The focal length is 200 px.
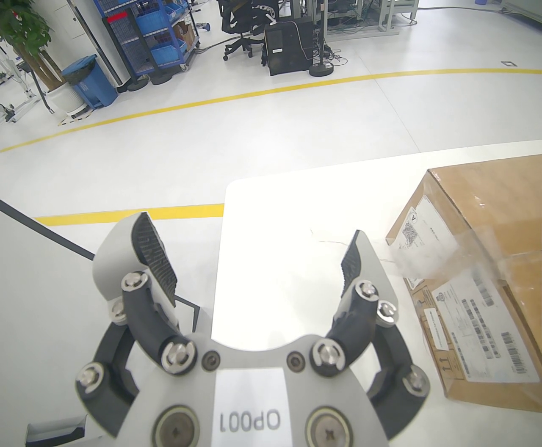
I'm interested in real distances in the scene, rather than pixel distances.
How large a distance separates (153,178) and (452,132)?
2172mm

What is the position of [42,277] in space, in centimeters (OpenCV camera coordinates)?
(-35.0, 9.3, 30.4)

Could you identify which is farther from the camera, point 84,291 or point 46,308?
point 84,291

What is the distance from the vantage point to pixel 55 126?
2.623 meters

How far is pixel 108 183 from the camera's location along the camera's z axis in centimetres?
164.6

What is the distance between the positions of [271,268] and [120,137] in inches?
96.35

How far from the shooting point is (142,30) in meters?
2.458

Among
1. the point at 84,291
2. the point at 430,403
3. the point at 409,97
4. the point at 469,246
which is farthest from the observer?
the point at 409,97

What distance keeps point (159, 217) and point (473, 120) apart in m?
2.296

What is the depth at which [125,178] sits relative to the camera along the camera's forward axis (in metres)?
1.643

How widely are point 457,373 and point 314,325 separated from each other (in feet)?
0.563

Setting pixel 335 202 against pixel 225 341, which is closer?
pixel 225 341

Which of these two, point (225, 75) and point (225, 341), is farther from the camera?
point (225, 75)

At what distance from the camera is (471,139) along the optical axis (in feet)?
3.985

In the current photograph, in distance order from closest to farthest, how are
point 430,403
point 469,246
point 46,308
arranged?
point 469,246
point 430,403
point 46,308

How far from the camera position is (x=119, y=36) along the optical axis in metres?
2.476

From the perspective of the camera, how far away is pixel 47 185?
181.4cm

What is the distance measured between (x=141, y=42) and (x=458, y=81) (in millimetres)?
3625

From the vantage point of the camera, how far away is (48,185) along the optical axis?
5.952 feet

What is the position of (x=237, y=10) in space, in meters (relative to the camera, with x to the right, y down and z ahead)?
(-0.244, -2.613, 2.367)

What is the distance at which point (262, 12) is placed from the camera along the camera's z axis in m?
2.347

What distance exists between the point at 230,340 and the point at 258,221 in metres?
0.228

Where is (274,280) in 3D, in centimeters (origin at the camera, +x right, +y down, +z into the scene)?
(3.0, 10.6, 35.3)
